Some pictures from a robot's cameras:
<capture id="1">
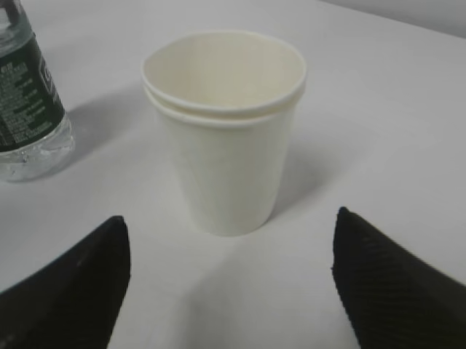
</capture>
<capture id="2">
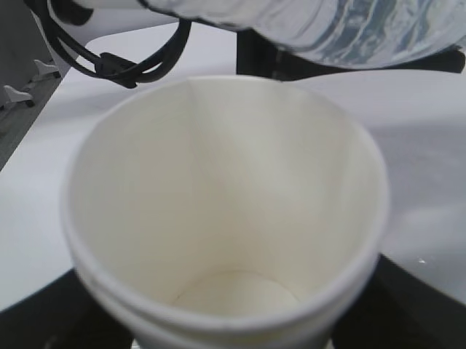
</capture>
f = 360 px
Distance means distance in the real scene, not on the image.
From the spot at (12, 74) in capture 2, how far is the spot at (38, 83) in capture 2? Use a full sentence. Taking depth into account, the spot at (12, 74) in capture 2 and the spot at (38, 83) in capture 2 are 0.224 meters apart.
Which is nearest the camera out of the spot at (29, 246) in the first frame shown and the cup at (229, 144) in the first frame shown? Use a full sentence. The nearer to the camera, of the spot at (29, 246) in the first frame shown and the cup at (229, 144) in the first frame shown, is the cup at (229, 144) in the first frame shown.
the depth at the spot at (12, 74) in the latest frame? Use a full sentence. The distance from the camera to the spot at (12, 74) in the latest frame comes out to 2.175 meters.
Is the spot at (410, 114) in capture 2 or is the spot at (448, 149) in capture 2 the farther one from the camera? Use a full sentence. Ranking the spot at (410, 114) in capture 2 and the spot at (448, 149) in capture 2 by depth, the farther comes out as the spot at (410, 114) in capture 2.
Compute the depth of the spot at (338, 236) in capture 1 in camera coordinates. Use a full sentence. The estimated depth of the spot at (338, 236) in capture 1 from the camera is 0.115 meters.
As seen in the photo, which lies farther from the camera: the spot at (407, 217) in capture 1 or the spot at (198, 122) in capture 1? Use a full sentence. Comparing the spot at (407, 217) in capture 1 with the spot at (198, 122) in capture 1, the object at greater depth is the spot at (407, 217) in capture 1.
